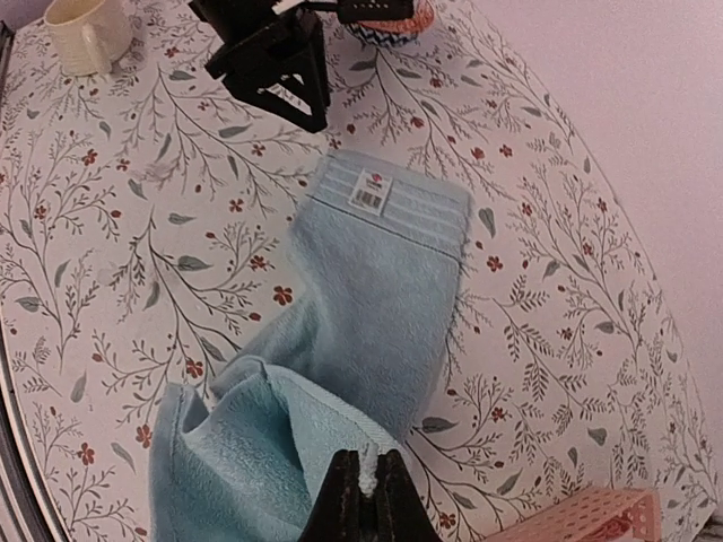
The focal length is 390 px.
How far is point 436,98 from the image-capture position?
1.348 ft

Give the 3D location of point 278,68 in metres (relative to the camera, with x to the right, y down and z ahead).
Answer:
(-0.058, -0.138, 0.237)

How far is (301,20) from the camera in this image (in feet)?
0.76

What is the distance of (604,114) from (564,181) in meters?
0.11

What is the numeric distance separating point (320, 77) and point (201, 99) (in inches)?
6.63

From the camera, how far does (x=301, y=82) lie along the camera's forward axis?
27.6 cm

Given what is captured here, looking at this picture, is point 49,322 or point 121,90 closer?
point 49,322

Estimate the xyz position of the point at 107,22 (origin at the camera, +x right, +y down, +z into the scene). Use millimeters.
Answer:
(-290, -279, 307)

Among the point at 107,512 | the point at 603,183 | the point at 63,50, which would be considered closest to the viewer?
the point at 107,512

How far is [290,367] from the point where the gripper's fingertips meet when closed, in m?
0.21

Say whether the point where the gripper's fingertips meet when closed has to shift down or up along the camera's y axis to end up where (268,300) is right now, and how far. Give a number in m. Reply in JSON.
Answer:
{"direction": "up", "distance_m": 0.026}

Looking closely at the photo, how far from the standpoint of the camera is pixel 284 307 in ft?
1.02

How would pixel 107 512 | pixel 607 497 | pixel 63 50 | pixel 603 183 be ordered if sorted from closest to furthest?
1. pixel 107 512
2. pixel 607 497
3. pixel 63 50
4. pixel 603 183

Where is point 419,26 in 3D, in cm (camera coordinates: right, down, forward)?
(6.3, -27.2, 37.2)

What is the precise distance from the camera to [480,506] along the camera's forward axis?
28.7 cm

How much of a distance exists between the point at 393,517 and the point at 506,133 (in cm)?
43.9

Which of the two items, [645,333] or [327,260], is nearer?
[327,260]

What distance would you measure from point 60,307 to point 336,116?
0.33 m

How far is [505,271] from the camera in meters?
0.36

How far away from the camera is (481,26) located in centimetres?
47.9

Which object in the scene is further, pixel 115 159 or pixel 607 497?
pixel 115 159

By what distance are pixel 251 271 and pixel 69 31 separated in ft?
1.14

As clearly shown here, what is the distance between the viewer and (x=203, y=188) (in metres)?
0.33

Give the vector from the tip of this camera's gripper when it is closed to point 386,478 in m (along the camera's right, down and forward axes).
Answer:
(0.004, -0.006, -0.017)

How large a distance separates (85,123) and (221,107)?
0.533 feet

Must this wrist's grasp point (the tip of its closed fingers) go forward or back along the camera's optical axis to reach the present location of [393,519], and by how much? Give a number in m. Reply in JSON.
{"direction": "back", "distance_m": 0.031}

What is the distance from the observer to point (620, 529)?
243 millimetres
